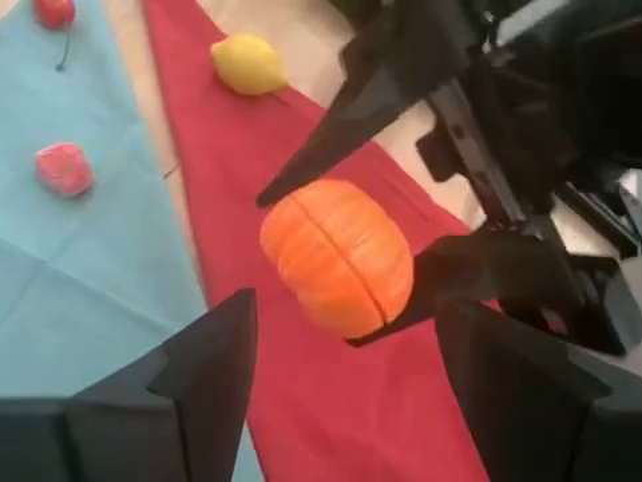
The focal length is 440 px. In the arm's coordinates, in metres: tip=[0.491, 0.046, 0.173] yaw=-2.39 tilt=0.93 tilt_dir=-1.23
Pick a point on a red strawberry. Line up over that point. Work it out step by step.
Red strawberry: at (52, 19)
Going straight down, the gripper lands at: (169, 392)
Offset right in the picture ≈ -0.113 m
Offset up in the picture ≈ 0.223 m
Picture right, in the arm's axes = (cos(yaw), sin(yaw)) = (cos(-2.39), sin(-2.39)) = (-0.731, -0.683)
Picture up, in the arm's axes = (-sin(yaw), cos(yaw)) = (0.683, -0.731)
Move = offset right × picture right + offset up × picture up = -0.113 × (-0.731, -0.683) + 0.223 × (0.683, -0.731) = (0.235, -0.086) m
Goal = tip + move = (0.491, 0.046) + (0.235, -0.086) = (0.726, -0.040) m
Length of the move = √(0.235² + (-0.086)²) = 0.250 m
Lined up before the move (within 0.02 m)? 0.250 ≥ 0.02, so no
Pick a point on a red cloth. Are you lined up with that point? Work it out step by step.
Red cloth: at (356, 419)
Going straight down, the gripper lands at: (169, 392)
Offset right in the picture ≈ 0.126 m
Offset up in the picture ≈ -0.010 m
Picture right, in the arm's axes = (cos(yaw), sin(yaw)) = (cos(-2.39), sin(-2.39)) = (-0.731, -0.683)
Picture up, in the arm's axes = (-sin(yaw), cos(yaw)) = (0.683, -0.731)
Move = offset right × picture right + offset up × picture up = 0.126 × (-0.731, -0.683) + (-0.010) × (0.683, -0.731) = (-0.099, -0.079) m
Goal = tip + move = (0.491, 0.046) + (-0.099, -0.079) = (0.392, -0.033) m
Length of the move = √((-0.099)² + (-0.079)²) = 0.127 m
Lined up (within 0.02 m)? 0.127 ≥ 0.02, so no
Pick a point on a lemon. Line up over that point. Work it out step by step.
Lemon: at (249, 64)
Going straight down, the gripper lands at: (169, 392)
Offset right in the picture ≈ 0.017 m
Offset up in the picture ≈ 0.226 m
Picture right, in the arm's axes = (cos(yaw), sin(yaw)) = (cos(-2.39), sin(-2.39)) = (-0.731, -0.683)
Picture up, in the arm's axes = (-sin(yaw), cos(yaw)) = (0.683, -0.731)
Move = offset right × picture right + offset up × picture up = 0.017 × (-0.731, -0.683) + 0.226 × (0.683, -0.731) = (0.142, -0.177) m
Goal = tip + move = (0.491, 0.046) + (0.142, -0.177) = (0.633, -0.131) m
Length of the move = √(0.142² + (-0.177)²) = 0.227 m
Lined up before the move (within 0.02 m)? 0.227 ≥ 0.02, so no
